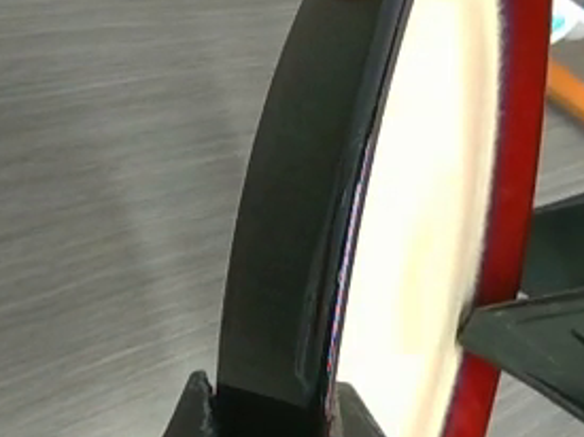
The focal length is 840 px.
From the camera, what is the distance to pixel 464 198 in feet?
0.780

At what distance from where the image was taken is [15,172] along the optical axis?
35.1 cm

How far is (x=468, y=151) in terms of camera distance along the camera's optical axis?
0.232 meters

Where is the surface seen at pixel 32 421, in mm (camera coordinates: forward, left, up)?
(335, 106, -83)

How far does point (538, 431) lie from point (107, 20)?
14.14 inches

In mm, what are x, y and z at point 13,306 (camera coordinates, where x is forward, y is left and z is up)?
(339, 114, -36)

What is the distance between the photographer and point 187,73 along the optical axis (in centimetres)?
41.0

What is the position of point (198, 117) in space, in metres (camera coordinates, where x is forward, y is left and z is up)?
(0.410, 0.045, 0.048)

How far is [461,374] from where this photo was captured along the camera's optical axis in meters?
0.259

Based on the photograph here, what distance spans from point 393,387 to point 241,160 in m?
0.226

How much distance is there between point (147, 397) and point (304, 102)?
0.918 feet

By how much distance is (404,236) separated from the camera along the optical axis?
0.209 meters

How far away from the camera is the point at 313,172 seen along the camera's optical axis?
4.22 inches

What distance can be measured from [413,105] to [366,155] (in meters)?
0.094

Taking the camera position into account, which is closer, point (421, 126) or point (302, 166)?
point (302, 166)

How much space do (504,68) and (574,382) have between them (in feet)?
0.337

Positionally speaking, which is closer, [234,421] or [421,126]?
[234,421]

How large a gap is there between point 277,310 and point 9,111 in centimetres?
27.6

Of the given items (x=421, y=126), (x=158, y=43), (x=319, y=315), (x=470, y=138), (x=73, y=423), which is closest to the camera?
(x=319, y=315)

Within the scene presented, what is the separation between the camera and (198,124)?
1.343 feet

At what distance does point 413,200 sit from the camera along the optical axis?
211mm

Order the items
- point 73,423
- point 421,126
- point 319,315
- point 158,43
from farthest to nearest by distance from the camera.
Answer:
point 158,43 → point 73,423 → point 421,126 → point 319,315

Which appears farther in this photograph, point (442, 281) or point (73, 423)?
point (73, 423)
